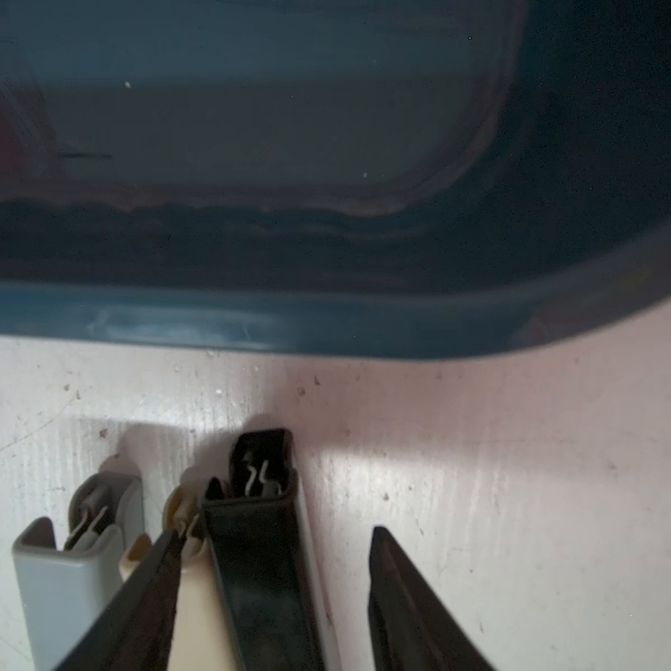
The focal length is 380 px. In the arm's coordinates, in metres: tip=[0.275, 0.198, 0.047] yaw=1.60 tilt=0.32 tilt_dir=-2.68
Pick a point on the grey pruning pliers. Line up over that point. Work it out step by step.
Grey pruning pliers: at (61, 586)
Where the gripper would land: (285, 533)
Error right in the picture ≈ -0.067 m
Error up in the picture ≈ -0.022 m
Picture right, in the arm's axes = (cos(yaw), sin(yaw)) = (cos(1.60), sin(1.60)) = (-0.029, 1.000)
Picture up, in the arm's axes = (-sin(yaw), cos(yaw)) = (-1.000, -0.029)
Move = error right × picture right + error up × picture up = -0.067 × (-0.029, 1.000) + (-0.022) × (-1.000, -0.029) = (0.024, -0.066) m
Goal = tip + move = (0.275, 0.198) + (0.024, -0.066) = (0.299, 0.132) m
Length of the move = √(0.024² + (-0.066)²) = 0.070 m
Lined up before moving (within 0.02 m)? 0.070 ≥ 0.02, so no
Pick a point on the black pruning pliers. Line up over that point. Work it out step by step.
Black pruning pliers: at (264, 586)
Where the gripper would land: (285, 533)
Error right in the picture ≈ -0.005 m
Error up in the picture ≈ -0.016 m
Picture right, in the arm's axes = (cos(yaw), sin(yaw)) = (cos(1.60), sin(1.60)) = (-0.029, 1.000)
Picture up, in the arm's axes = (-sin(yaw), cos(yaw)) = (-1.000, -0.029)
Move = error right × picture right + error up × picture up = -0.005 × (-0.029, 1.000) + (-0.016) × (-1.000, -0.029) = (0.016, -0.005) m
Goal = tip + move = (0.275, 0.198) + (0.016, -0.005) = (0.291, 0.193) m
Length of the move = √(0.016² + (-0.005)²) = 0.017 m
Lined up before moving (within 0.02 m)? 0.017 < 0.02, so yes
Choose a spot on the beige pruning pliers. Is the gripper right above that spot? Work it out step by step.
Beige pruning pliers: at (192, 610)
Where the gripper would land: (285, 533)
Error right in the picture ≈ -0.027 m
Error up in the picture ≈ -0.026 m
Picture right, in the arm's axes = (cos(yaw), sin(yaw)) = (cos(1.60), sin(1.60)) = (-0.029, 1.000)
Picture up, in the arm's axes = (-sin(yaw), cos(yaw)) = (-1.000, -0.029)
Move = error right × picture right + error up × picture up = -0.027 × (-0.029, 1.000) + (-0.026) × (-1.000, -0.029) = (0.027, -0.026) m
Goal = tip + move = (0.275, 0.198) + (0.027, -0.026) = (0.302, 0.172) m
Length of the move = √(0.027² + (-0.026)²) = 0.037 m
Lined up (within 0.02 m)? 0.037 ≥ 0.02, so no
